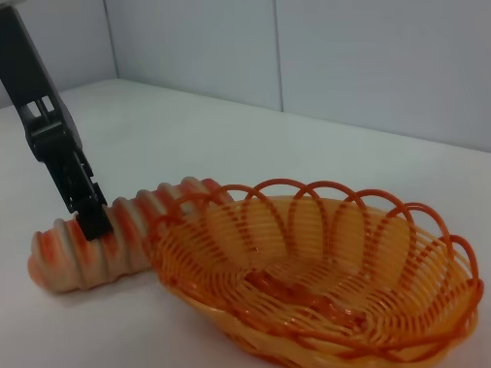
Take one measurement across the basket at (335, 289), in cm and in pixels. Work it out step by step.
Real span ≈ 18.6 cm
Edges: (145, 247), (476, 307)
Span in pixels = sqrt((476 - 145)^2 + (307 - 247)^2) = 336 px
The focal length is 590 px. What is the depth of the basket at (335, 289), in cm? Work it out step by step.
Depth = focal length * real span / span in pixels = 590 * 18.6 / 336 = 32.7 cm
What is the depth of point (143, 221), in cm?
39.6
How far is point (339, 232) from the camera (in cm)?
36.2
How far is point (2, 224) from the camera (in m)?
0.508
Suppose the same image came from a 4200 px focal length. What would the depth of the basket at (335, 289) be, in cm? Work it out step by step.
Depth = focal length * real span / span in pixels = 4200 * 18.6 / 336 = 232.5 cm
